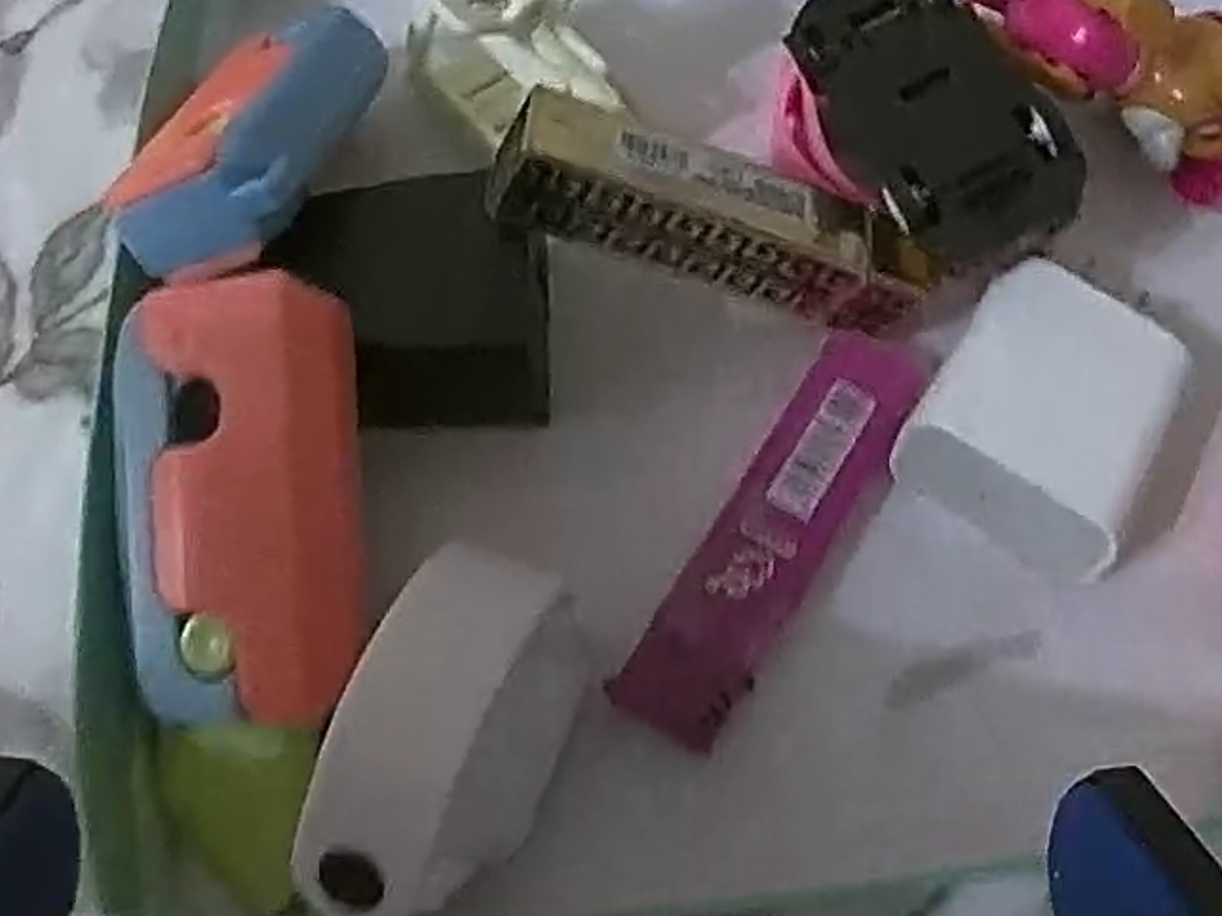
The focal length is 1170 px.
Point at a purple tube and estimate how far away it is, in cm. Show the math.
Pixel: (770, 540)
Edges: (724, 505), (827, 570)
Span in pixels = √((827 - 724)² + (570 - 505)²) = 122 px
True span ≈ 2.1 cm
Depth = focal length × true span / span in pixels = 1170 × 2.1 / 122 = 20.1 cm
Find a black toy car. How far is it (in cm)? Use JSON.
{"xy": [932, 113], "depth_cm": 19.5}
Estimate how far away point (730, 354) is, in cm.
22.1
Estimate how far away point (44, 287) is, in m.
0.245
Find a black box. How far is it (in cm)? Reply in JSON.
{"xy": [438, 303], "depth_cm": 19.7}
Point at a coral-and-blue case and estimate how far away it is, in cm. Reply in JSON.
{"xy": [238, 512], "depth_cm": 17.4}
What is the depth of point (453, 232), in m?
0.203
